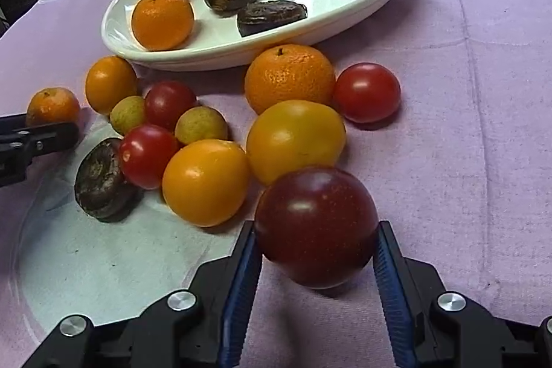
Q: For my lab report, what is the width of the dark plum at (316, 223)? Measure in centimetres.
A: Roughly 3.7 cm.
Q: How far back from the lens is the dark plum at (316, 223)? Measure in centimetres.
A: Its depth is about 10.2 cm.
